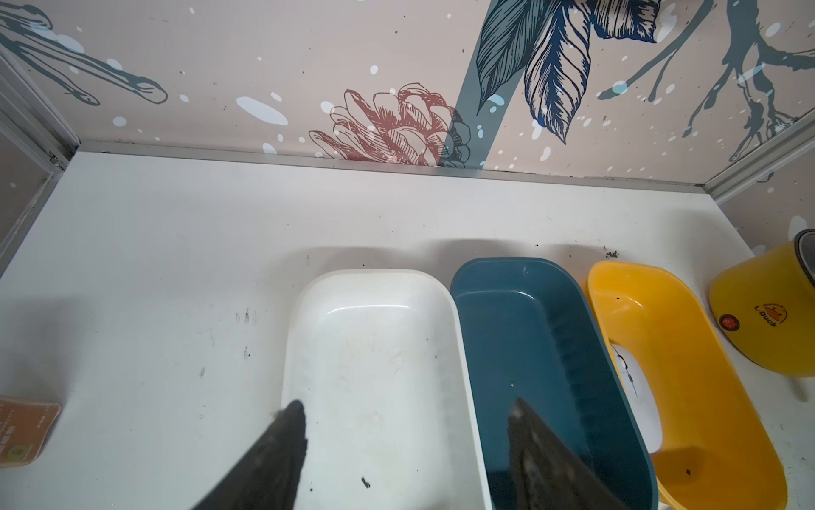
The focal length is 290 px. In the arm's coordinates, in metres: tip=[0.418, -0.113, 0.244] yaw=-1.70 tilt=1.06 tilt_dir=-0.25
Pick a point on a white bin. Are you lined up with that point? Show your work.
White bin: pixel (375, 353)
Going straight down, the gripper lands at: (357, 436)
Gap right in the image ≈ 0.014 m
Gap up in the image ≈ 0.074 m
Image right, in the arm's axes = (cos(yaw), sin(yaw)) = (cos(-1.70), sin(-1.70)) = (-0.129, -0.992)
Image up, in the arm's axes = (-sin(yaw), cos(yaw)) = (0.992, -0.129)
Move = gap right × image right + gap up × image up = 0.014 × (-0.129, -0.992) + 0.074 × (0.992, -0.129) = (0.072, -0.023) m
New position = tip + move = (0.418, -0.113) + (0.072, -0.023) = (0.490, -0.136) m
Distance to move = √(0.072² + (-0.023)²) = 0.076 m
Lined up (within 0.02 m)? 0.076 ≥ 0.02, so no
